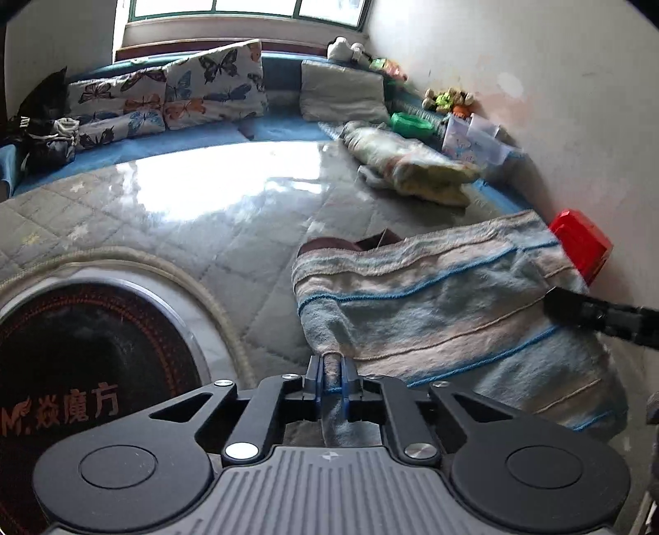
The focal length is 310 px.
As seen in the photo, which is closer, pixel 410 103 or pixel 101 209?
pixel 101 209

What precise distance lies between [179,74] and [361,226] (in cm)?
155.3

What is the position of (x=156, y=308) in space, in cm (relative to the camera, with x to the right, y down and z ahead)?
(-12.5, 1.5, 19.1)

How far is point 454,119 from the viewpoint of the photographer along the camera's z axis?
1.412 metres

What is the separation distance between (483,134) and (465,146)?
146 millimetres

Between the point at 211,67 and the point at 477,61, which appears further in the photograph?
the point at 477,61

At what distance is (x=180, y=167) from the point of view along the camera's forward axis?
31.5 centimetres

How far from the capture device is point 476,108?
1.506 metres

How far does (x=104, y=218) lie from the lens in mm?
230

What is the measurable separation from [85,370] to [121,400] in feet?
0.118

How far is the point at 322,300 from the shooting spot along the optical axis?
0.625 ft

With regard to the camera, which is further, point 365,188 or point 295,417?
point 365,188

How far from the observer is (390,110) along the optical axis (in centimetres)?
180.9

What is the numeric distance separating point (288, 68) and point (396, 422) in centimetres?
195.6

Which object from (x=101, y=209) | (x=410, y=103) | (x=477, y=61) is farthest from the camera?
(x=410, y=103)

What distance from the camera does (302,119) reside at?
60.07 inches

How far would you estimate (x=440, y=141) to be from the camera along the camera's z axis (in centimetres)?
158.3

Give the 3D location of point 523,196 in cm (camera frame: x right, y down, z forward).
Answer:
(109.9, -52.3, 144.0)

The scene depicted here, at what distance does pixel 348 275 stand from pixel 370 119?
5.736ft

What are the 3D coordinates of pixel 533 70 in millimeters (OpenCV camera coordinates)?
(1122, -1212, 1074)

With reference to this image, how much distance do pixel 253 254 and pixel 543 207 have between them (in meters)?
1.708

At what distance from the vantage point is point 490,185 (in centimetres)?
139.7

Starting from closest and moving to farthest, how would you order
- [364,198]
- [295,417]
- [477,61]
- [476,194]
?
[295,417] → [364,198] → [476,194] → [477,61]
